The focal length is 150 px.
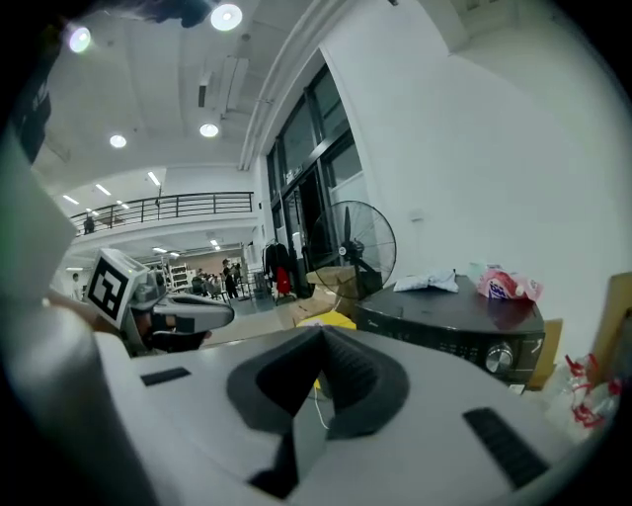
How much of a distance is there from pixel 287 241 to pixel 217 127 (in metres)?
4.029

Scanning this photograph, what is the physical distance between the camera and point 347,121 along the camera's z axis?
62.62 inches

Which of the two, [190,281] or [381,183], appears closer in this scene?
[381,183]

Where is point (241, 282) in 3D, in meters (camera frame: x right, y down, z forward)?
(-2.414, 0.953, 4.210)

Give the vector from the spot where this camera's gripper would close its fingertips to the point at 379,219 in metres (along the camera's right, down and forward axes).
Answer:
(0.439, -0.279, 0.913)

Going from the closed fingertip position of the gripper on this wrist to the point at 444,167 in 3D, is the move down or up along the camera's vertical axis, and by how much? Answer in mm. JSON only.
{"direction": "up", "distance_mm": 622}

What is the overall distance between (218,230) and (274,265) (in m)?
2.848

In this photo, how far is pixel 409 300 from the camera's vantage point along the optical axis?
49.7 cm

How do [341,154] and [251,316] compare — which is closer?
[341,154]

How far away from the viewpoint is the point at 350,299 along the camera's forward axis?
1684 millimetres

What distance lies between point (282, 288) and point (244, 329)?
1.267m

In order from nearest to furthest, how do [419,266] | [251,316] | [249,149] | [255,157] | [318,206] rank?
[419,266] < [318,206] < [251,316] < [249,149] < [255,157]

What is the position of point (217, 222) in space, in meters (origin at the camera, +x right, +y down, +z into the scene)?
(-3.381, -0.938, 4.309)

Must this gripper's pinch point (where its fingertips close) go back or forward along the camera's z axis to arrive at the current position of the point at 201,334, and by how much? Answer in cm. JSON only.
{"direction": "forward", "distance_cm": 3.2}

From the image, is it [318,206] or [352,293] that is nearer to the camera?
[352,293]

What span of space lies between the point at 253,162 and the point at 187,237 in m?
3.566

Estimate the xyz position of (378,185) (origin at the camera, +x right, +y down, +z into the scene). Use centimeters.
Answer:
(53.0, -59.5, 122.6)

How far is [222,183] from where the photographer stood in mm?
4434

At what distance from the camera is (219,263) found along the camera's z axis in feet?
15.524

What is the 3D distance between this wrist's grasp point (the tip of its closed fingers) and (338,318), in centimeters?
110.1

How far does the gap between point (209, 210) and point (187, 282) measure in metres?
2.708

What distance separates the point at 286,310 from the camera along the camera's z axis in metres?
2.854

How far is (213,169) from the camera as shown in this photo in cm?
426.7

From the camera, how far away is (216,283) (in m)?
3.791

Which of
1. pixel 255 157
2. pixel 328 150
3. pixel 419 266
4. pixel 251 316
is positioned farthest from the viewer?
pixel 255 157

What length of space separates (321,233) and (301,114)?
3362 mm

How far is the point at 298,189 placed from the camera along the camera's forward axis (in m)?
2.919
